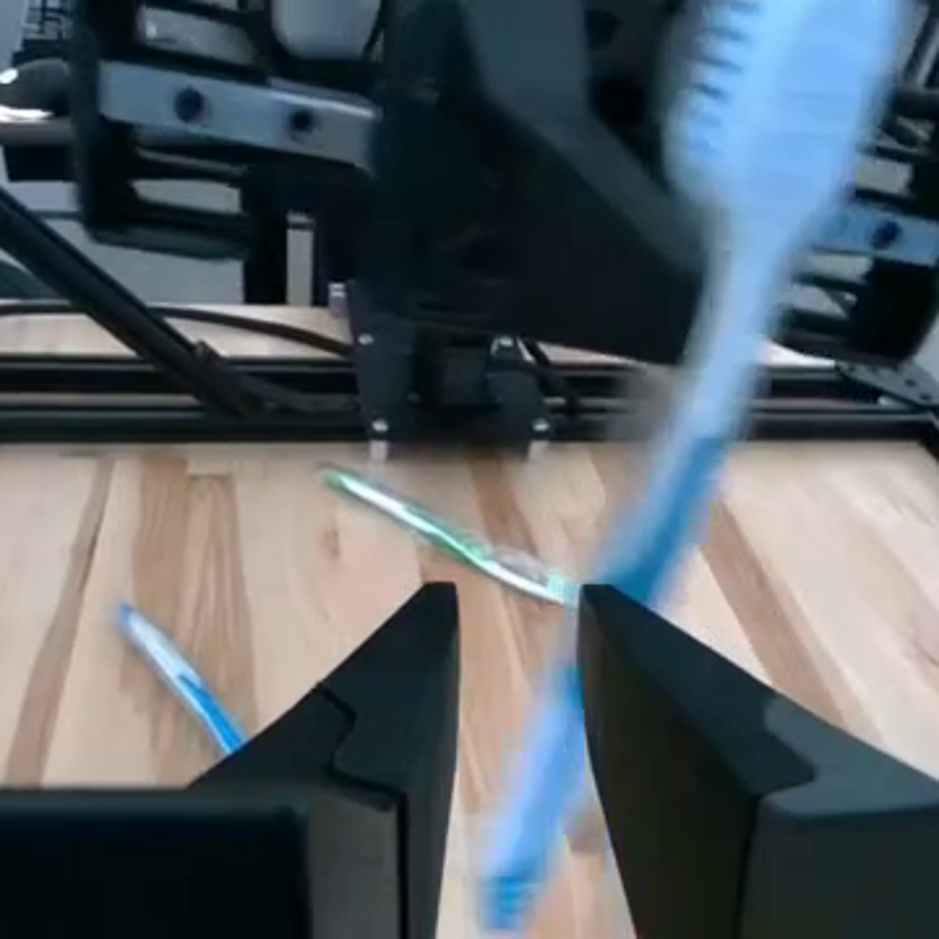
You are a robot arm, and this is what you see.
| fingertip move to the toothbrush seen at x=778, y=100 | right by 2 cm, up by 6 cm, back by 0 cm |
